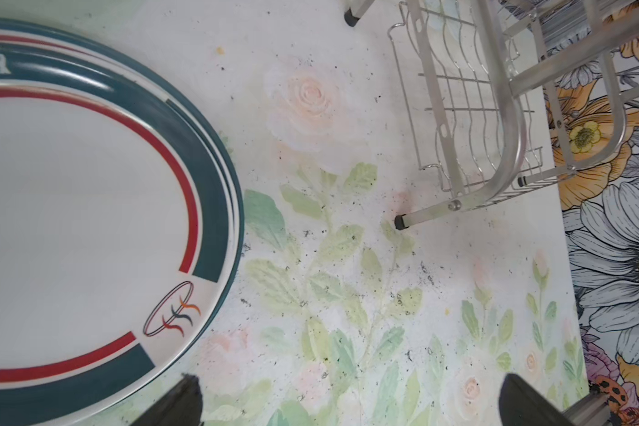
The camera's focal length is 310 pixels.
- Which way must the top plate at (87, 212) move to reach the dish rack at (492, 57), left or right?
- right
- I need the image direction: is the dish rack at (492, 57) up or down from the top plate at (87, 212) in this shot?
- up
